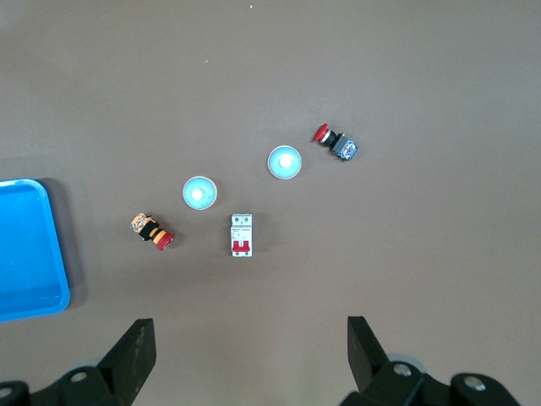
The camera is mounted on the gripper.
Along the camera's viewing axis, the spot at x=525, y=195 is 25.5 inches out.
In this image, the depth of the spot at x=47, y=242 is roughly 25.0 inches.
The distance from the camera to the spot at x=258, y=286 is 25.9 inches.
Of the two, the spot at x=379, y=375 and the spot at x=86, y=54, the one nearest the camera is the spot at x=379, y=375.
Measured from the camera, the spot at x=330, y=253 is 25.7 inches away.
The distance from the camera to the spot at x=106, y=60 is 23.5 inches.
